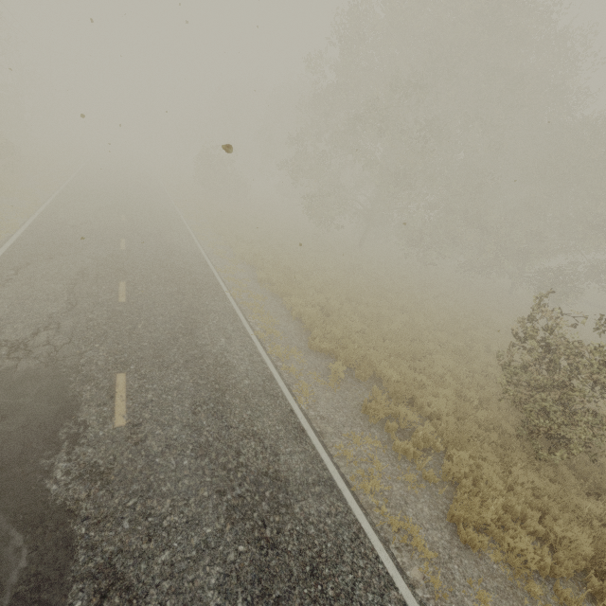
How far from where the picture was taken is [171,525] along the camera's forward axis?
434 centimetres

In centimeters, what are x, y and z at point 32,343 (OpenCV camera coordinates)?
(-614, 91, 689)

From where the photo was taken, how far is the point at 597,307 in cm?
2986

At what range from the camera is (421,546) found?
16.7 ft

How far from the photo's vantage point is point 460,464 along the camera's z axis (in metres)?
6.71

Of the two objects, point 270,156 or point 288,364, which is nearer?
point 288,364

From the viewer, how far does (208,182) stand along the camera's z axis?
3098cm

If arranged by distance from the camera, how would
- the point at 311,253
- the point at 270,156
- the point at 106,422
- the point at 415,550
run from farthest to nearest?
1. the point at 270,156
2. the point at 311,253
3. the point at 106,422
4. the point at 415,550

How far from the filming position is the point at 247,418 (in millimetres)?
6523

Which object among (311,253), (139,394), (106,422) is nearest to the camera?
(106,422)

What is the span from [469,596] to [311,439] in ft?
11.3

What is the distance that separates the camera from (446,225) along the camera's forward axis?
2297 cm

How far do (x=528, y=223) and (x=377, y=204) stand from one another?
10972mm

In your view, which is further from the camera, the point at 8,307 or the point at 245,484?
the point at 8,307

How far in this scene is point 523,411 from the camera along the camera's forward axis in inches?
315

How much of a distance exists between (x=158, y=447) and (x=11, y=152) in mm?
26071

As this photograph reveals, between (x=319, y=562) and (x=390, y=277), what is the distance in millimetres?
18170

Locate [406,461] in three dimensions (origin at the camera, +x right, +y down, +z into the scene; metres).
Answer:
(2.36, 3.60, 6.89)

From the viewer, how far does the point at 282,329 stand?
1093 cm

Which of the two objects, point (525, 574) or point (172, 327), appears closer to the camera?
point (525, 574)

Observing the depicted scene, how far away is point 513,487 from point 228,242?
1715 cm

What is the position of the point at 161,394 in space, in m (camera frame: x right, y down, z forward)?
(-3.02, 1.95, 6.47)
